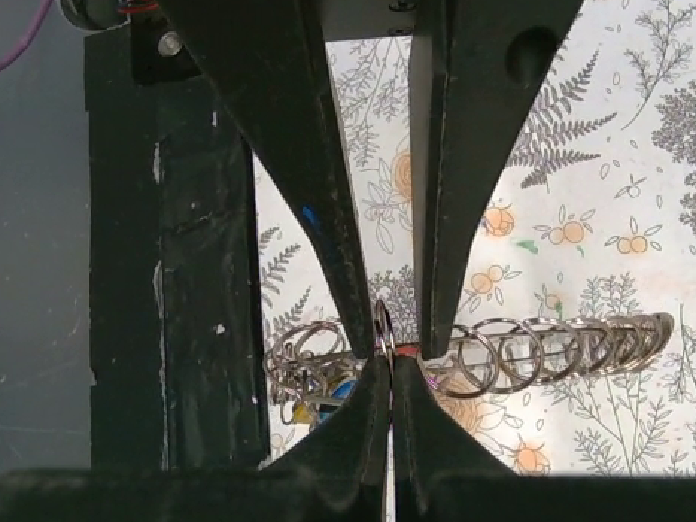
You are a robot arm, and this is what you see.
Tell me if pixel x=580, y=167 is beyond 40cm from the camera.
no
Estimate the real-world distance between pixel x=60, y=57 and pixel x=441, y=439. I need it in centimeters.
49.4cm
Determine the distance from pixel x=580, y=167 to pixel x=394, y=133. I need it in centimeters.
11.8cm
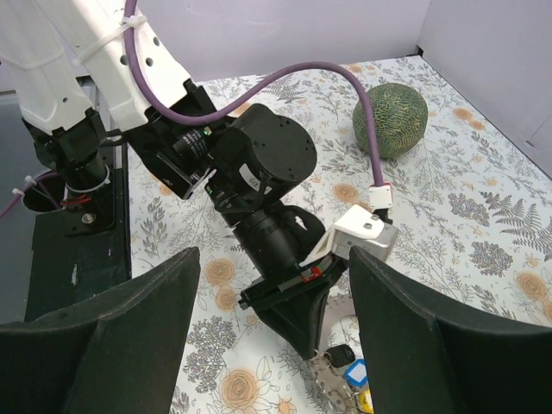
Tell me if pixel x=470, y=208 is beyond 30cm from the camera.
yes
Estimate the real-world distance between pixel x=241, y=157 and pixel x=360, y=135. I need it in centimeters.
35.2cm
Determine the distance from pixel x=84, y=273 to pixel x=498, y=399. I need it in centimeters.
49.1cm
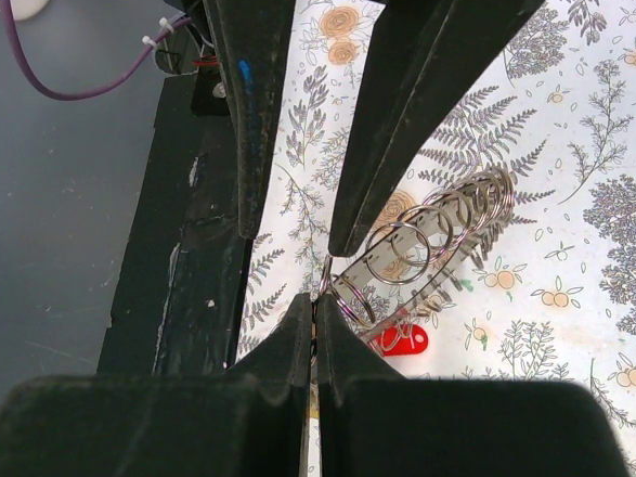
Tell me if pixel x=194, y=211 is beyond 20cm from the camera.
yes
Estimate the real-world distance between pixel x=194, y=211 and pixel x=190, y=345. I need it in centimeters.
12.0cm
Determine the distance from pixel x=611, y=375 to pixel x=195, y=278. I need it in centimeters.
30.9cm
